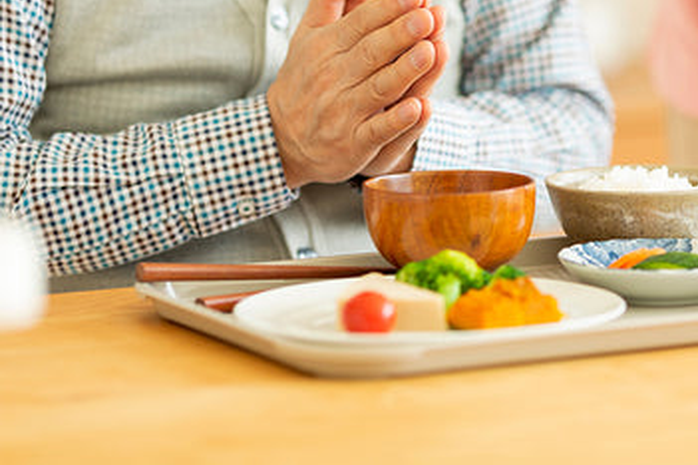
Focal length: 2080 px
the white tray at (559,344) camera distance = 124.4 cm
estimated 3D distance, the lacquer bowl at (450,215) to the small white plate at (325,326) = 14.1 cm
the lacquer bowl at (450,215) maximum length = 11.1 cm
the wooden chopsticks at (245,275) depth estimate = 140.2 cm
